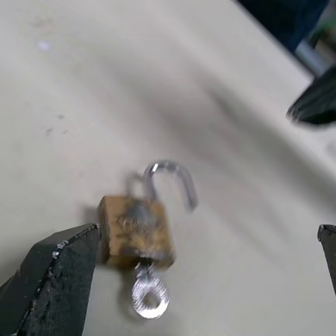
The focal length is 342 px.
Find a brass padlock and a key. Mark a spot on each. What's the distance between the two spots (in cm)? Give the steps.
Brass padlock: pixel (136, 231), depth ~ 11.4 cm
Key: pixel (148, 294), depth ~ 10.8 cm
Offset across the image ~ 2.0 cm
Depth offset = 11.4 - 10.8 = 0.6 cm
Total distance = sqrt(offset across the image**2 + depth offset**2) = sqrt(2.0**2 + 0.6**2) = 2.1 cm
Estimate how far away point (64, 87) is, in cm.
13.7
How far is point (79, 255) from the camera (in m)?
0.09
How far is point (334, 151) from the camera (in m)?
0.36
